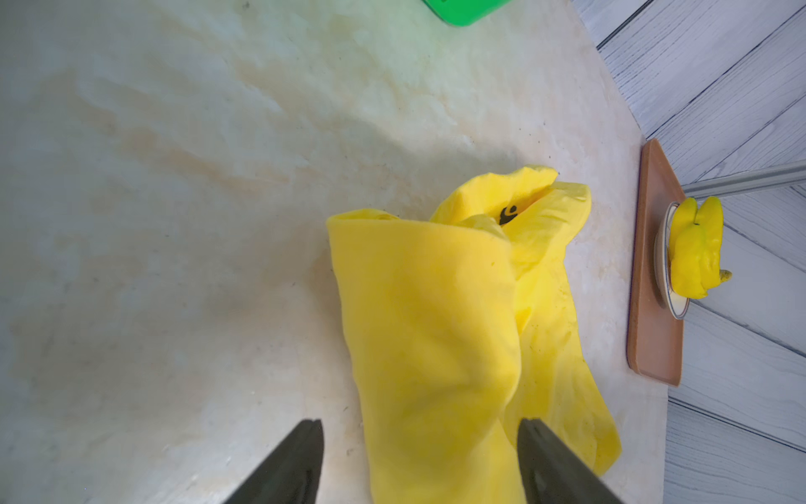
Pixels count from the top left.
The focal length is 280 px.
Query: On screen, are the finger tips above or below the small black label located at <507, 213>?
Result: Below
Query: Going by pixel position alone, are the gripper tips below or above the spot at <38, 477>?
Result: Above
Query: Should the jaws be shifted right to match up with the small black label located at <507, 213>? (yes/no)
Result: Yes
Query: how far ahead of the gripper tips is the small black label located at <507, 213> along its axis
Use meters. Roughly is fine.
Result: About 0.15 m
